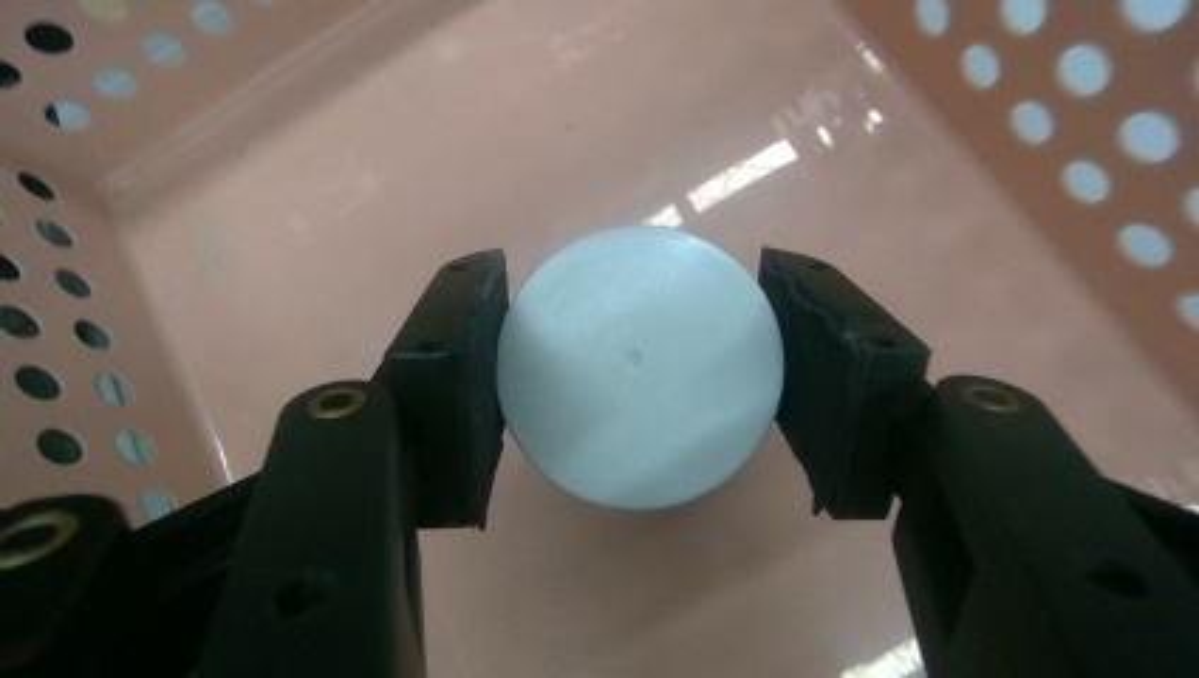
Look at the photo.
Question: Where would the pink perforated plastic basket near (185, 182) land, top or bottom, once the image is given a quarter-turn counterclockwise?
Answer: bottom

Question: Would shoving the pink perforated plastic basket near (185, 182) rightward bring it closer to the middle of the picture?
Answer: yes

